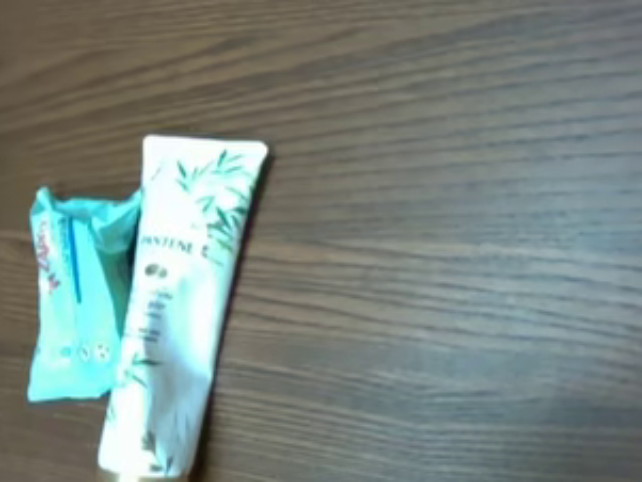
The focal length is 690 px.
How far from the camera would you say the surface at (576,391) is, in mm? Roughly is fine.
329
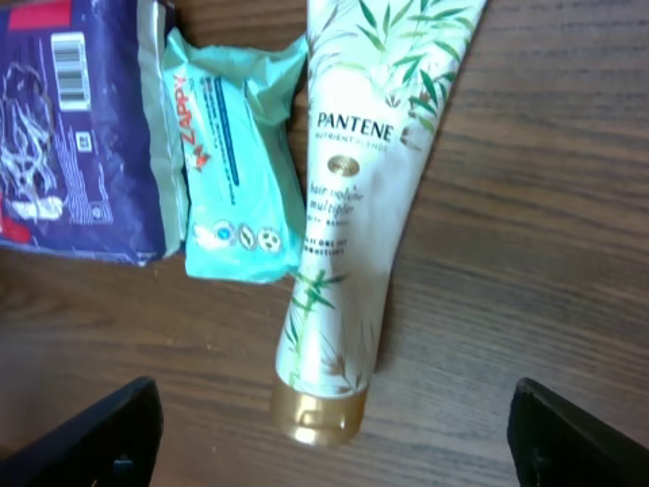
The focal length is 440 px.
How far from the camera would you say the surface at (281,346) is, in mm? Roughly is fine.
203
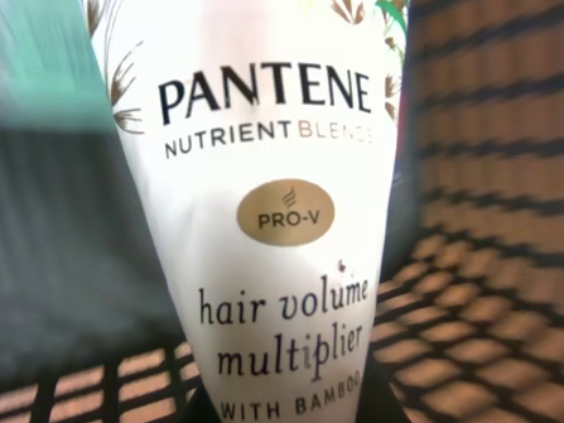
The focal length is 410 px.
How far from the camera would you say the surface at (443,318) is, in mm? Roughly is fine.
240
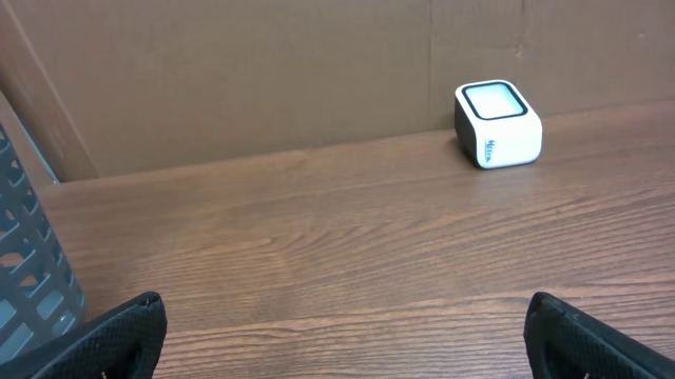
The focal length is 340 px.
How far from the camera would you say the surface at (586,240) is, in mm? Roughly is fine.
335
